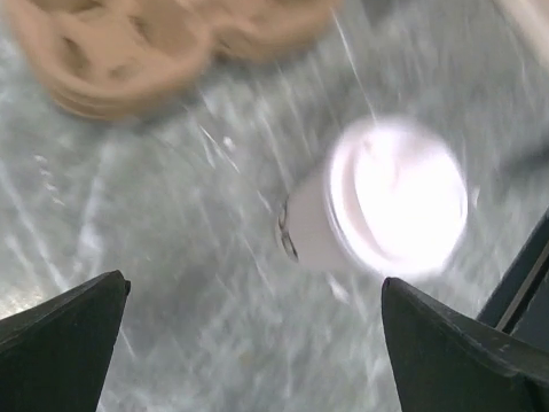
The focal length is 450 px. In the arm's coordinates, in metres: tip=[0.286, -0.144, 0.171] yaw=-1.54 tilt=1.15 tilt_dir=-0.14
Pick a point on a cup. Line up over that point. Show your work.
Cup: at (381, 210)
Going straight down, the gripper lands at: (174, 314)
Offset right in the picture ≈ 0.084 m
Offset up in the picture ≈ 0.048 m
Picture right, in the arm's axes = (cos(yaw), sin(yaw)) = (cos(-1.54), sin(-1.54)) = (0.031, -1.000)
Picture up, in the arm's axes = (-sin(yaw), cos(yaw)) = (1.000, 0.031)
Move = offset right × picture right + offset up × picture up = 0.084 × (0.031, -1.000) + 0.048 × (1.000, 0.031) = (0.051, -0.083) m
New position = tip + move = (0.286, -0.144) + (0.051, -0.083) = (0.337, -0.227) m
Distance to move = √(0.051² + (-0.083)²) = 0.097 m
Lined up before moving (within 0.02 m)? 0.097 ≥ 0.02, so no
